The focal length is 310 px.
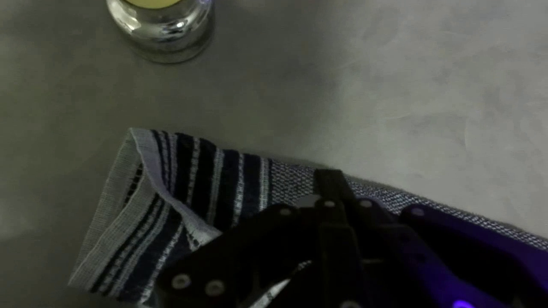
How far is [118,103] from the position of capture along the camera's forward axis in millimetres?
258

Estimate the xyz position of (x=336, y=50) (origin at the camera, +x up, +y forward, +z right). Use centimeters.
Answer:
(9.8, 29.2, 5.8)

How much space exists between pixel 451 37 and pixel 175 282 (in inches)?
13.38

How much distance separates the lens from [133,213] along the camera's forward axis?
22.4cm

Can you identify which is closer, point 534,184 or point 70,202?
point 70,202

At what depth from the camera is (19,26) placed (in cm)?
25.8

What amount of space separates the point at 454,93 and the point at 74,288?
364 millimetres

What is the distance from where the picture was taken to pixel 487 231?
109 mm

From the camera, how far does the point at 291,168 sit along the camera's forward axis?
0.839 ft

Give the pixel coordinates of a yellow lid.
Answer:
[153, 2]

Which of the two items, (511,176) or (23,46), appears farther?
(511,176)

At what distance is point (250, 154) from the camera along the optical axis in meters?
0.265

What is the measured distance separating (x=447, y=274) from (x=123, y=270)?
0.214 m

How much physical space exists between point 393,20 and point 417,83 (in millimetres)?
66

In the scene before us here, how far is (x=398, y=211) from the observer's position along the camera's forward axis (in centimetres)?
26.9

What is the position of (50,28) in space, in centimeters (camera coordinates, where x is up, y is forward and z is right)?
(10.6, 26.0, -18.5)

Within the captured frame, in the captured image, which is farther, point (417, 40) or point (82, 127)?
point (417, 40)

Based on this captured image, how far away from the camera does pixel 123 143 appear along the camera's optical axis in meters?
0.236
